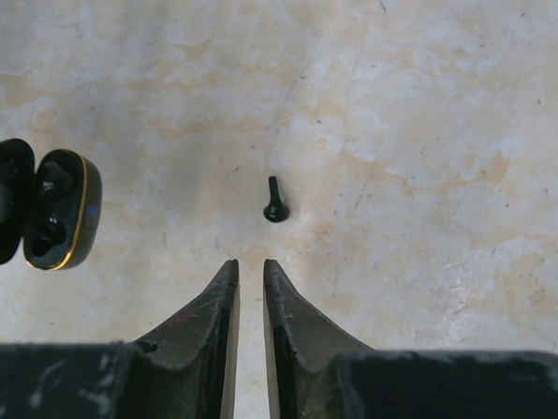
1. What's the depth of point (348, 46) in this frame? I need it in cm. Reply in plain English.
The depth is 27.0 cm.
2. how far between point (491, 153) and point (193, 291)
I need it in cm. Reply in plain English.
Straight line: 21.4 cm.
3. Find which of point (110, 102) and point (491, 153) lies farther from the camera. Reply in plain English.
Farther: point (110, 102)
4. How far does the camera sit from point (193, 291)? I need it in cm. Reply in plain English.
28.3 cm from the camera.
